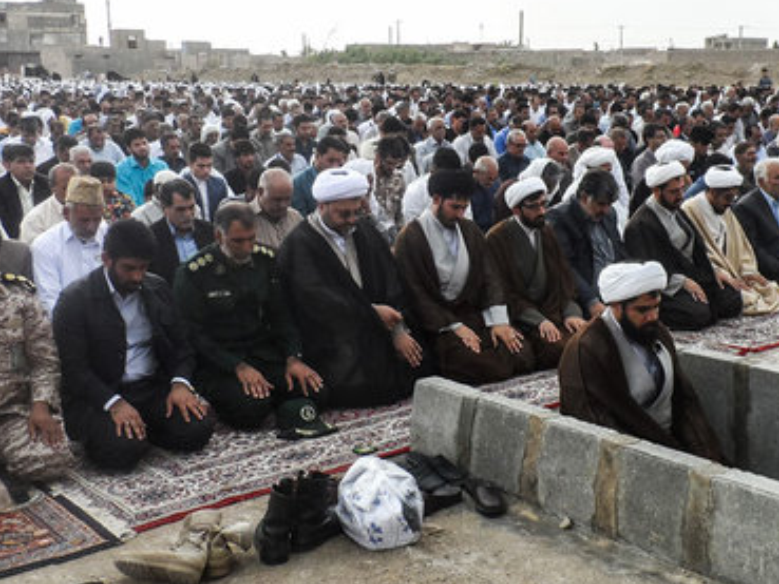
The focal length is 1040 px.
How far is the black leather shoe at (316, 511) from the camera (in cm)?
392.6
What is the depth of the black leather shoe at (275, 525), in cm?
383.0
